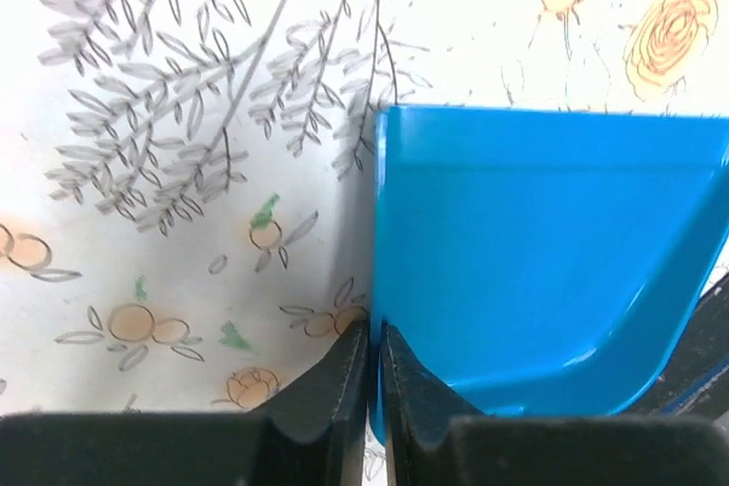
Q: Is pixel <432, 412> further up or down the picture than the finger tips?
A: down
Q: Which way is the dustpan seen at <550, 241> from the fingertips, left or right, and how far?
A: right: 55 mm
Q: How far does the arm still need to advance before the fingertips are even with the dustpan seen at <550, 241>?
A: around 22 mm
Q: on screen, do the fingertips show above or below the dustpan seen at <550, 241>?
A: below
